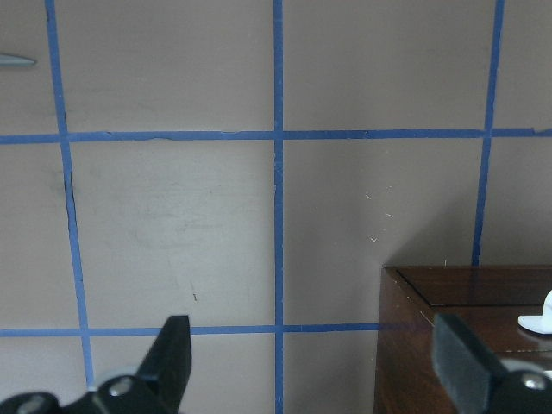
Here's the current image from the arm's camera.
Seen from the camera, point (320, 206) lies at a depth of 46 centimetres.
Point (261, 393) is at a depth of 50 centimetres.
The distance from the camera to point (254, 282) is 47 centimetres.
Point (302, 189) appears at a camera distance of 46 centimetres.
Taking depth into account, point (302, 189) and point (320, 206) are 3 centimetres apart.
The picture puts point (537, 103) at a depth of 45 centimetres.
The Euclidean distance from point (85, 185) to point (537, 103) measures 52 centimetres.
